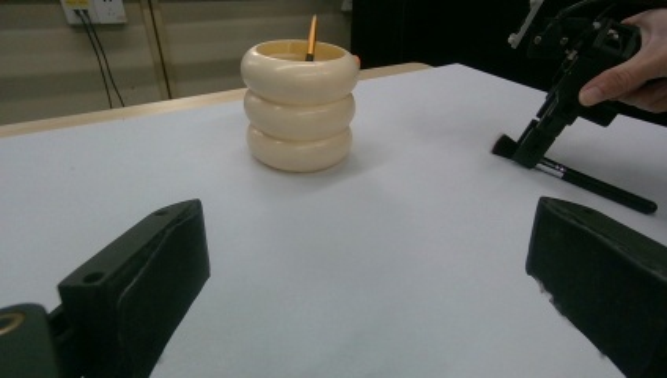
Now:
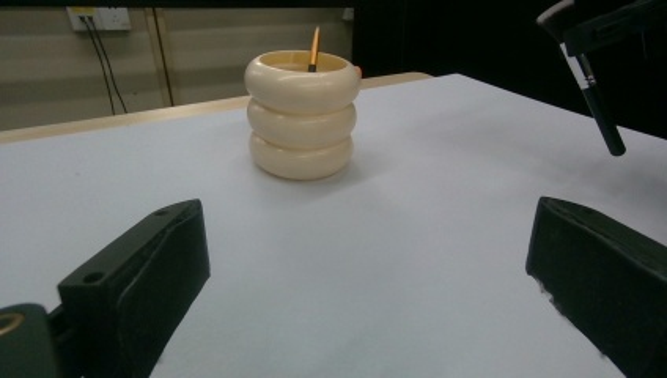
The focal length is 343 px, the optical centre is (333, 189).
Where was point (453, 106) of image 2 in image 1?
[454, 96]
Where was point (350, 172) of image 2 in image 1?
[348, 164]
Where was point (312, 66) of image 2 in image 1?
[309, 56]
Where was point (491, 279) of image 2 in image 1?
[493, 270]
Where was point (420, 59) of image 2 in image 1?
[420, 49]
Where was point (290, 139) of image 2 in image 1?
[288, 131]
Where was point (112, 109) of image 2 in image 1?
[109, 103]
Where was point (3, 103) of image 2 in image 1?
[0, 98]
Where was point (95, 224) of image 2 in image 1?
[91, 219]
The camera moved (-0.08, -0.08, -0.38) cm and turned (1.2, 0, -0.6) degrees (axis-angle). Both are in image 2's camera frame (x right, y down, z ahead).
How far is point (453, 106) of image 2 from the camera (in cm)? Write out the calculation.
Match in image 1: (454, 96)
Lens distortion: small
Without the rotation = (454, 96) rotated by (-1.2, 0, 0.6) degrees = (454, 105)
Parallax in x = 454 - 453 = 1 px, too small to triangulate
Depth ~ 52.8 cm
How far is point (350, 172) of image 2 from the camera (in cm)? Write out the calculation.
Match in image 1: (348, 164)
Lens distortion: small
Without the rotation = (348, 164) rotated by (-1.2, 0, 0.6) degrees = (348, 171)
Parallax in x = 348 - 350 = -2 px, too small to triangulate
Depth ~ 34.1 cm
